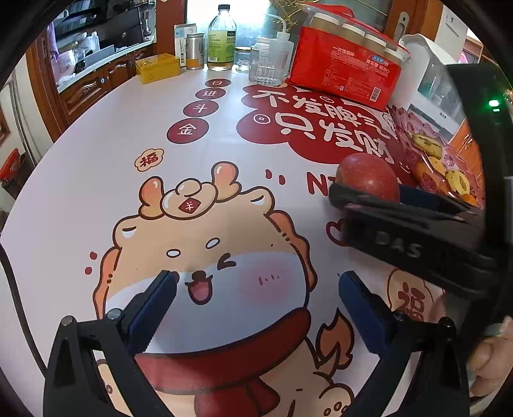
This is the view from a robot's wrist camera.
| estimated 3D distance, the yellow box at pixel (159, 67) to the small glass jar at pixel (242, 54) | 20.9 cm |
